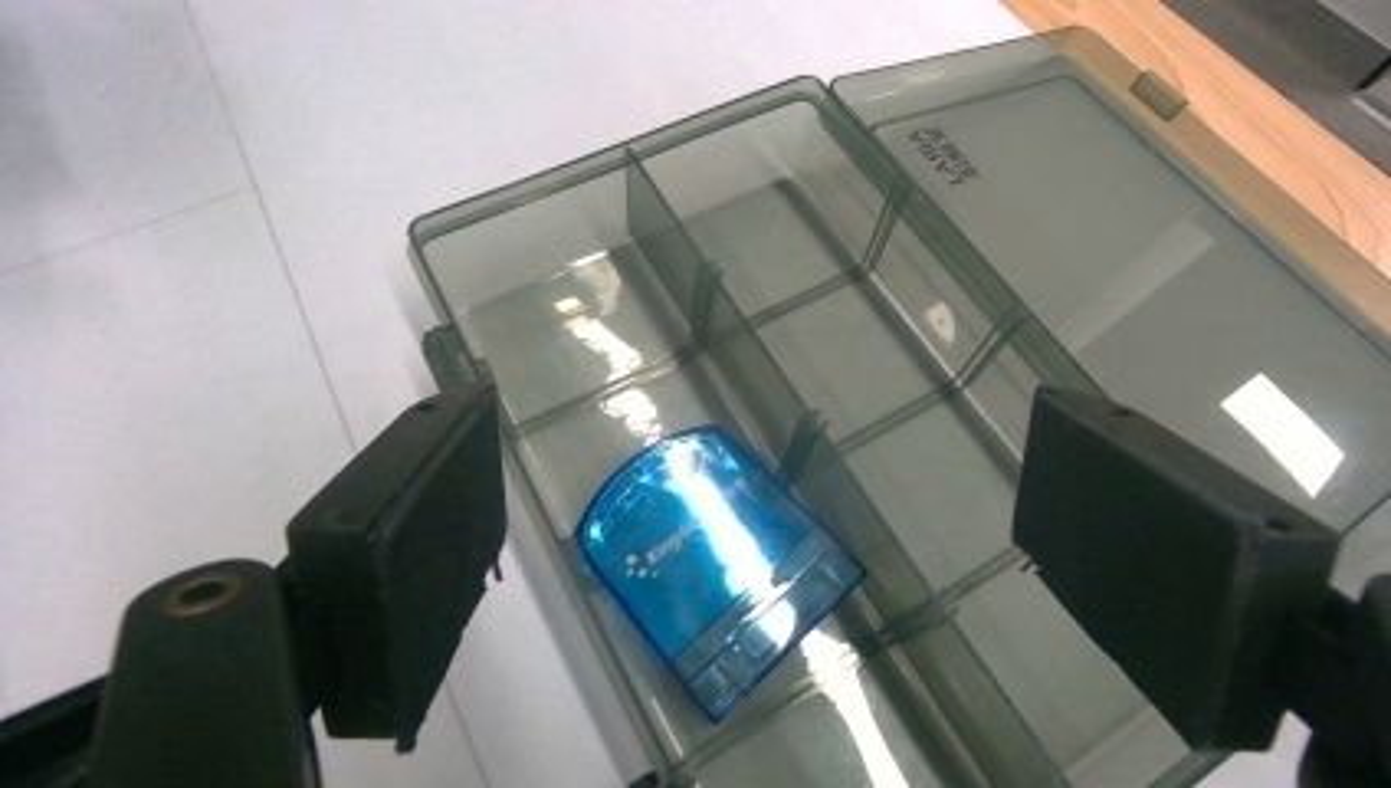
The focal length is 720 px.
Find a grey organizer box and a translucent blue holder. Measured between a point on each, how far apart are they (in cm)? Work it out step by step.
Grey organizer box: at (815, 274), depth ≈ 23.3 cm
Translucent blue holder: at (723, 566), depth ≈ 16.6 cm
Offset across the image ≈ 8.5 cm
Depth offset = 23.3 - 16.6 = 6.7 cm
Total distance = sqrt(offset across the image^2 + depth offset^2) = sqrt(8.5^2 + 6.7^2) = 10.8 cm
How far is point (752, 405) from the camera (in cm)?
19.9
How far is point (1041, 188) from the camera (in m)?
0.252
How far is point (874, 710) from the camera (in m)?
0.175
